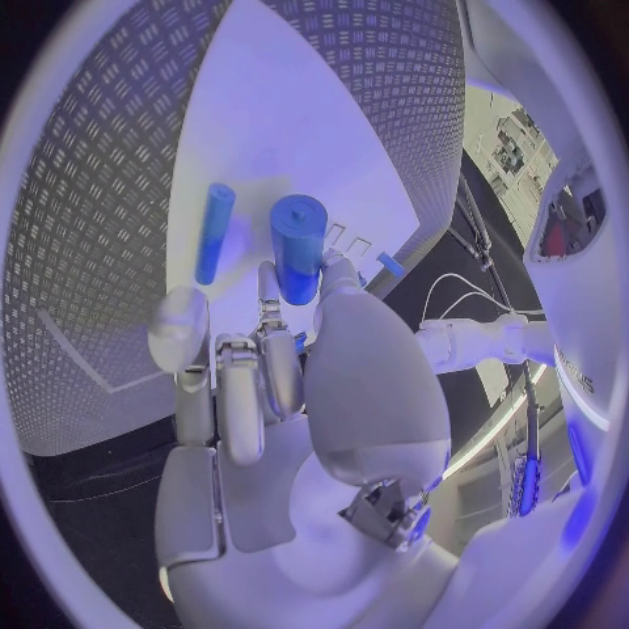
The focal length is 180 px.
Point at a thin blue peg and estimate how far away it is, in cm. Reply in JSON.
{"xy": [215, 232], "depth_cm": 7.8}
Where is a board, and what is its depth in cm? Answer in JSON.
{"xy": [282, 118], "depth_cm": 6.6}
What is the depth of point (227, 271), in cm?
12.3
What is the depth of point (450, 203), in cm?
31.1
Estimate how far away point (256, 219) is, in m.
0.105
